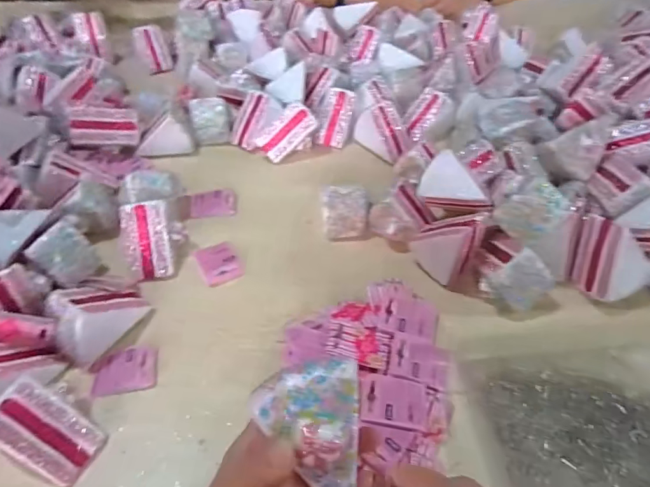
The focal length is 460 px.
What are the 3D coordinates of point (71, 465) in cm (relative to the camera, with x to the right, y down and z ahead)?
(-20.3, 17.8, 36.7)

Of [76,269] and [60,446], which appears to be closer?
[60,446]

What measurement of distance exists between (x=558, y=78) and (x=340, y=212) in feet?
1.40

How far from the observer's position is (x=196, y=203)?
1.933 ft

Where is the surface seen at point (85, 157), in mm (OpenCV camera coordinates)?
(-329, -117, 629)

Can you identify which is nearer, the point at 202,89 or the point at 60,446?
the point at 60,446

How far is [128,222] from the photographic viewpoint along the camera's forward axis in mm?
515

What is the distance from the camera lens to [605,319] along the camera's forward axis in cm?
51.4

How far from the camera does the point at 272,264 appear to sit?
21.51 inches

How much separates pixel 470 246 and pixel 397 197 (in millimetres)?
104

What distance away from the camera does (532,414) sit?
1.394 ft

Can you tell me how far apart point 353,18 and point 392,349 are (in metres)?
0.70

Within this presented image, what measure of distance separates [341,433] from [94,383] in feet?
0.93

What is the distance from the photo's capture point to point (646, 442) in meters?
0.40

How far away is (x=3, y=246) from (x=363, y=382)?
372 mm

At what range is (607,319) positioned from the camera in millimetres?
514

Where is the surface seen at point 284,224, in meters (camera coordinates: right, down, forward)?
(-0.052, -0.025, 0.591)

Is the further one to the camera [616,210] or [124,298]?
[616,210]

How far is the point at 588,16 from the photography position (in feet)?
3.46

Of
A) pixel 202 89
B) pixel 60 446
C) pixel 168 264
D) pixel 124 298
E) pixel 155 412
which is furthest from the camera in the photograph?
pixel 202 89

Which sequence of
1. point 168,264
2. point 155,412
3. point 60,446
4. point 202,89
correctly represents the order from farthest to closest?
point 202,89 → point 168,264 → point 155,412 → point 60,446

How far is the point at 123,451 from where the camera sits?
0.39 metres

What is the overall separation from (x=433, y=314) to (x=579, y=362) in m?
0.16
